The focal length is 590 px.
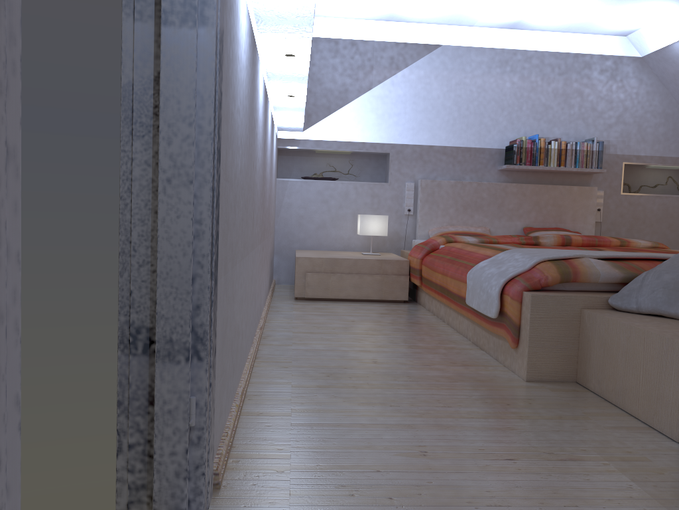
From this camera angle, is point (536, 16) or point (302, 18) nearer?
point (302, 18)

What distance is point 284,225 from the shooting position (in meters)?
5.29

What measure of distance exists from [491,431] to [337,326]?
1.69 metres

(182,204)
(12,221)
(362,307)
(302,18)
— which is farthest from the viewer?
(362,307)

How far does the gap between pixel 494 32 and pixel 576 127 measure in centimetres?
115

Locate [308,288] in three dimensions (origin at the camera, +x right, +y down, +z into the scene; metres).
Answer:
(-0.23, 0.25, 4.39)

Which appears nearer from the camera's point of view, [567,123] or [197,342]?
[197,342]

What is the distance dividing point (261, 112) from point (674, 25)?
3911 millimetres

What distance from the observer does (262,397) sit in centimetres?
206

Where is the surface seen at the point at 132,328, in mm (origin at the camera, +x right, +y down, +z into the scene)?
(-431, 153, 1227)

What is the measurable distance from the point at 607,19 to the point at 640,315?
12.1ft

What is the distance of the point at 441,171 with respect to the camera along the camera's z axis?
5.36 meters

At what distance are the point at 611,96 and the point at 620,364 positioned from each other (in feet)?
13.5

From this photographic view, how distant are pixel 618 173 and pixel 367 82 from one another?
2499 mm

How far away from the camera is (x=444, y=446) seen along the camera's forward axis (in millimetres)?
1676

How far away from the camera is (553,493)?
1.41 meters

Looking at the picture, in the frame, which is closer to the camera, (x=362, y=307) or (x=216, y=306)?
(x=216, y=306)

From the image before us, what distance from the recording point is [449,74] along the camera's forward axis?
5.31m

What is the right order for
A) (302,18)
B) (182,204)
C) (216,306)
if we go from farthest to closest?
(302,18) → (216,306) → (182,204)

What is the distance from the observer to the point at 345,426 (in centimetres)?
180

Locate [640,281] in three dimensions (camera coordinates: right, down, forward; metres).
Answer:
(1.22, 0.11, 2.38)

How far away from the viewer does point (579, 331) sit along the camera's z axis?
2.40 meters

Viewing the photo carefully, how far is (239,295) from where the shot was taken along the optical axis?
1930 millimetres
